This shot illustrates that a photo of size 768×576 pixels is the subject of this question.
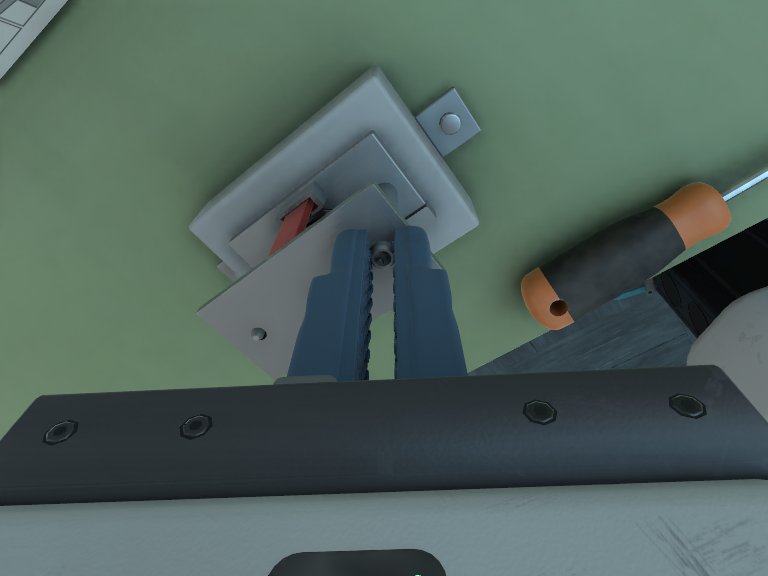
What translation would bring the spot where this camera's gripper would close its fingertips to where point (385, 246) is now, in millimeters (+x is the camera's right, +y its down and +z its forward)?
(1, -2, -4)

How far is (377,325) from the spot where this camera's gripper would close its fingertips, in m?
0.132

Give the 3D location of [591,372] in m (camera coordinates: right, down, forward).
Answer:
(0.033, 0.013, 0.076)

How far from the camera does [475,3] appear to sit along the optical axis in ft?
0.659

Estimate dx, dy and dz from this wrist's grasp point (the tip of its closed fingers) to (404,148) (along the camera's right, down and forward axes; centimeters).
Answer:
(0.9, -4.7, 4.0)

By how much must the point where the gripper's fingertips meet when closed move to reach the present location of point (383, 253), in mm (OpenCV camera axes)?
(0, 0, 0)

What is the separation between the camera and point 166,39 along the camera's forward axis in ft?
0.688

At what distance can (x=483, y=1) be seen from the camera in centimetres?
20.1

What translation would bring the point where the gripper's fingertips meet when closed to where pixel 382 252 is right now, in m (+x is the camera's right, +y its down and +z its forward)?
(0.000, -0.001, 0.000)

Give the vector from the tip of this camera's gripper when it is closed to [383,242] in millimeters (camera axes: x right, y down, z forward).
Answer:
(0, -4, -2)

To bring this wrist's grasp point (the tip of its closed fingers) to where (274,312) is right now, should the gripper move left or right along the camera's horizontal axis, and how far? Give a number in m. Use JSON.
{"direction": "left", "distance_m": 0.040}

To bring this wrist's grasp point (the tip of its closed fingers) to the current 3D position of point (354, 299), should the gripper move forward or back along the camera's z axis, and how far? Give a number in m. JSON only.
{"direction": "back", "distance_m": 0.041}

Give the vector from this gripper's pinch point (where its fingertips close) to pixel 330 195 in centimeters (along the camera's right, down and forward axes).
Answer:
(-2.3, -2.8, 4.5)

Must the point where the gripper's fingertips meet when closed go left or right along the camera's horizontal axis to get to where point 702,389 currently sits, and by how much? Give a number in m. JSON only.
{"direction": "right", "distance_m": 0.047}

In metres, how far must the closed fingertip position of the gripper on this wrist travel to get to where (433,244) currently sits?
0.069

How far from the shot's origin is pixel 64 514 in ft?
0.199

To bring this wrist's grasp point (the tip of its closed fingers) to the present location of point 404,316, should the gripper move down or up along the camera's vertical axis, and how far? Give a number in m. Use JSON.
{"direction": "down", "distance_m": 0.018}
